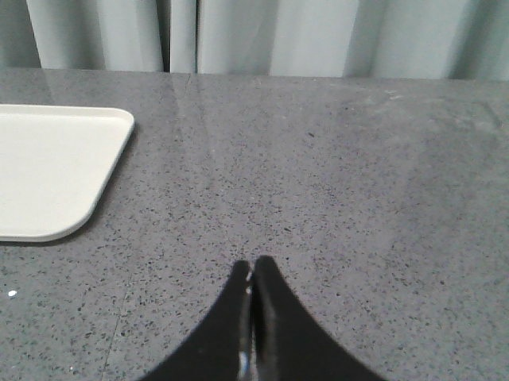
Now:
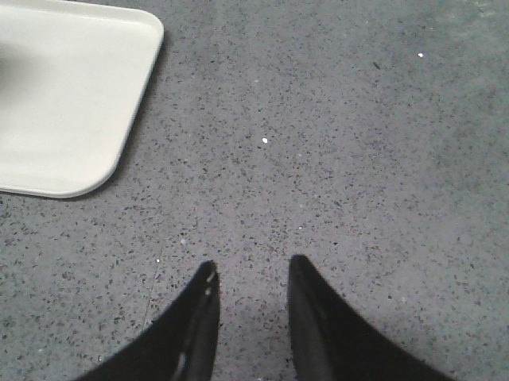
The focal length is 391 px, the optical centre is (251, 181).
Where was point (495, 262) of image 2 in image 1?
[426, 261]
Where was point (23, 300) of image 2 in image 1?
[0, 326]
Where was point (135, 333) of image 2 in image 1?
[106, 344]
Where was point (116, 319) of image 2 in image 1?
[87, 334]
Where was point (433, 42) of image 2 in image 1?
[355, 117]
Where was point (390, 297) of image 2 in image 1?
[338, 294]
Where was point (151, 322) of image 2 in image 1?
[120, 334]
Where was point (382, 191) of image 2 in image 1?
[324, 218]
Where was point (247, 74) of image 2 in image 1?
[205, 146]
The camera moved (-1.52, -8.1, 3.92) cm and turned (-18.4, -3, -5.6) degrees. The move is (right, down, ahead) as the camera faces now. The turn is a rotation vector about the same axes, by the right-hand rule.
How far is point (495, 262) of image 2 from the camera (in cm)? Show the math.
Match in image 1: (426, 261)
Lens distortion: small
With the camera's turn undone = (426, 261) rotated by (18.4, 3, 5.6) degrees = (445, 152)
Parallax in y = 152 - 262 = -110 px
Pixels from centre = 152 - 181 = -29 px
Depth = (focal length * move down - pixels from centre * move ahead) / parallax = (391 * (-8.1) - (-29) * 3.92) / (-110) = (-3167.1 - (-113.68)) / (-110) = -3053.42 / (-110) = 27.8 cm
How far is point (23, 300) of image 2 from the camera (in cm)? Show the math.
Match in image 1: (0, 326)
Lens distortion: small
With the camera's turn undone = (0, 326) rotated by (18.4, 3, 5.6) degrees = (34, 171)
Parallax in y = 171 - 300 = -129 px
Pixels from centre = 171 - 181 = -10 px
Depth = (focal length * move down - pixels from centre * move ahead) / parallax = (391 * (-8.1) - (-10) * 3.92) / (-129) = (-3167.1 - (-39.2)) / (-129) = -3127.9 / (-129) = 24.2 cm
